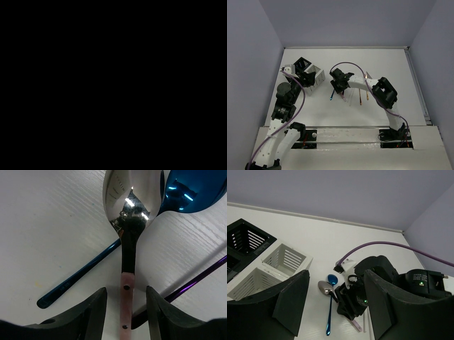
(1) Which way is the purple handle at (213, 266) from the fingertips, left or right, and how far, in cm?
Solution: I'd say 7.6cm to the right.
(2) Gripper pointing at the blue spoon at (192, 188) with under 5cm of offset from its axis?
Solution: no
(3) Under 4cm from my fingertips to the silver spoon at (130, 202)?
Solution: no
(4) distance from fingertips to the pink handle at (126, 304), in cm?
Solution: 1.3cm, roughly.
(5) The blue spoon at (192, 188) — depth, in cm?
Solution: Roughly 11.1cm from the viewpoint.
(6) I'd like the distance from the camera to the purple handle at (213, 266). (Unit: cm)
Solution: Approximately 13.9cm.
